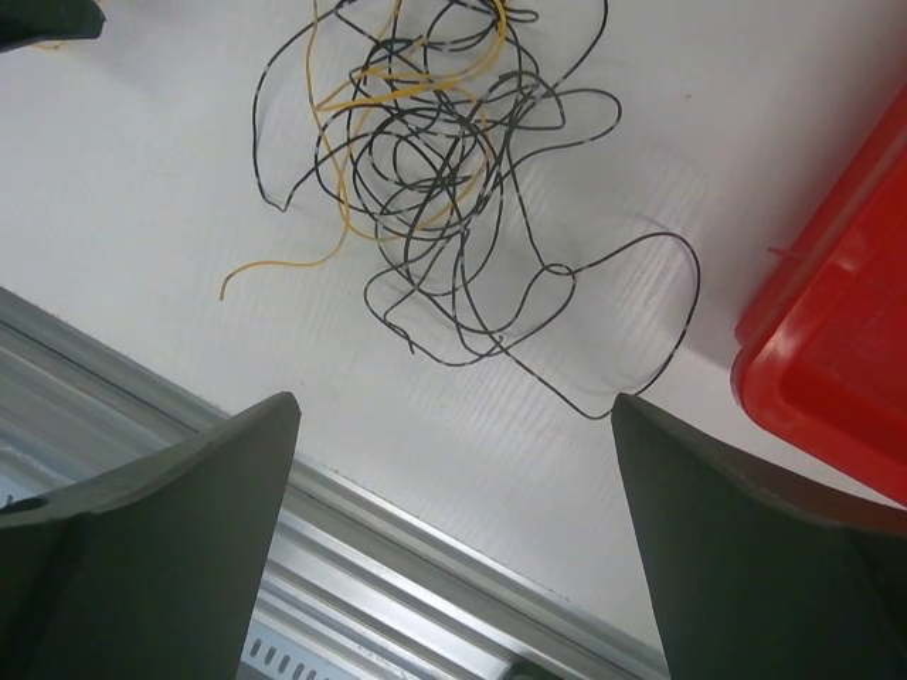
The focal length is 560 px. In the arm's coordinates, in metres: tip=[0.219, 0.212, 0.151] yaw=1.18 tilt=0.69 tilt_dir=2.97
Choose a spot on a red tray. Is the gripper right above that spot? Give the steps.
Red tray: pixel (819, 367)
Going straight down, the gripper lands at: (509, 314)
Gap right in the image ≈ 0.147 m
Gap up in the image ≈ -0.021 m
Image right, in the arm's axes = (cos(yaw), sin(yaw)) = (cos(1.18), sin(1.18)) = (0.381, 0.925)
Image up, in the arm's axes = (-sin(yaw), cos(yaw)) = (-0.925, 0.381)
Move = gap right × image right + gap up × image up = 0.147 × (0.381, 0.925) + (-0.021) × (-0.925, 0.381) = (0.075, 0.128) m
Goal = tip + move = (0.219, 0.212) + (0.075, 0.128) = (0.294, 0.340) m
Distance to move = √(0.075² + 0.128²) = 0.148 m
Lined up (within 0.02 m)? 0.148 ≥ 0.02, so no
